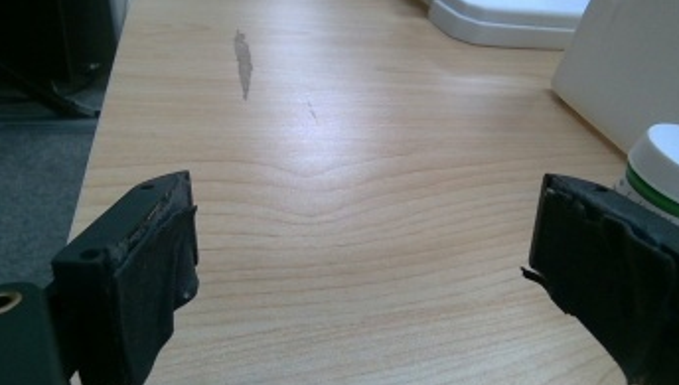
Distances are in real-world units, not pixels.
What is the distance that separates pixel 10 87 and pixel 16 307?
149.8 centimetres

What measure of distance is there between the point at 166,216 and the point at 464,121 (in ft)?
0.683

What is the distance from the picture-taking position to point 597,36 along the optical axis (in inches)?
10.27

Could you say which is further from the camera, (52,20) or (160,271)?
(52,20)

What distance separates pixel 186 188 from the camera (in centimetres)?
9.3

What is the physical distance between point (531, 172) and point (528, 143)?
3.0 cm

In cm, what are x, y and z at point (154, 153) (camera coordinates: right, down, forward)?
(-8.1, -1.7, 18.5)

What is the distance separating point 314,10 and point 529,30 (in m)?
0.179

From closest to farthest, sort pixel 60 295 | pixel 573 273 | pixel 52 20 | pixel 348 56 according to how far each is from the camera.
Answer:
pixel 60 295 < pixel 573 273 < pixel 348 56 < pixel 52 20

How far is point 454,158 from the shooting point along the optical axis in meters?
0.223

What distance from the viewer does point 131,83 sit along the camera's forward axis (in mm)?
223

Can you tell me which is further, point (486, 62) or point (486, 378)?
point (486, 62)

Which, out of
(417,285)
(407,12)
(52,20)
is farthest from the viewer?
(52,20)

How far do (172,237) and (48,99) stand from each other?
54.03 inches

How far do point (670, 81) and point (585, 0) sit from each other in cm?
22.0

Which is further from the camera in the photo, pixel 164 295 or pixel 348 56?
pixel 348 56

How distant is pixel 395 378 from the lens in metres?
0.129

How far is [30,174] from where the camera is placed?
1036 millimetres

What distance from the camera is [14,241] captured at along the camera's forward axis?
88.8 cm

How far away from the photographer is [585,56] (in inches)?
10.65

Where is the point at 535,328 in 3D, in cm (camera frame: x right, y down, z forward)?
(6.9, 4.8, 15.3)

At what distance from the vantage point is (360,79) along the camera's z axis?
272 millimetres

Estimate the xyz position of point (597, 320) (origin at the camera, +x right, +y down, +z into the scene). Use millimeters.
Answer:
(50, 25, 85)
